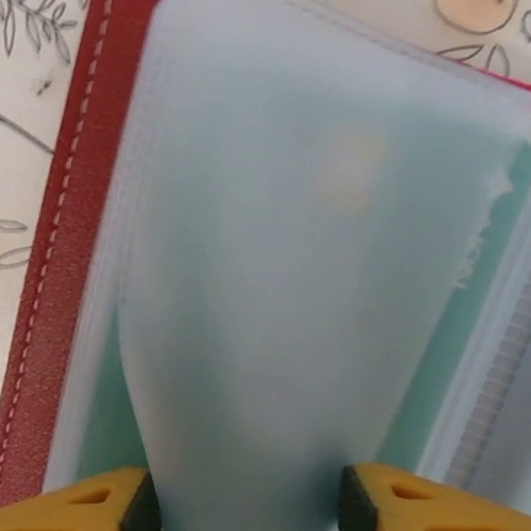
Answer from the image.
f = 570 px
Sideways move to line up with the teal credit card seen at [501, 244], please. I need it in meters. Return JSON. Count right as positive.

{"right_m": 0.04}

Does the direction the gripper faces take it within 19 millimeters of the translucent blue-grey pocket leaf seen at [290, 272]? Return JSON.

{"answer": false}

